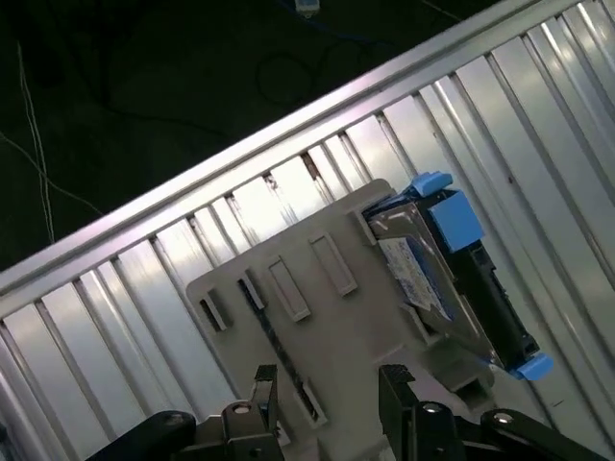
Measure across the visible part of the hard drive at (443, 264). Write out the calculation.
Actual size: about 10.8 cm
Endpoints: (405, 190), (496, 365)
Size in the image = sqrt((496 - 405)^2 + (365 - 190)^2) = 197 px
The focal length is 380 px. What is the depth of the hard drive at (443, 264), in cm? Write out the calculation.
Distance = focal length * actual size / size in the image = 380 * 10.8 / 197 = 20.8 cm
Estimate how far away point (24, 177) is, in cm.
117.9
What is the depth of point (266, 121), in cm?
120.4
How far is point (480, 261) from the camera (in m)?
0.199
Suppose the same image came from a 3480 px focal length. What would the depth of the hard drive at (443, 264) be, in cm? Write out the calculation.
Distance = focal length * actual size / size in the image = 3480 * 10.8 / 197 = 190.8 cm
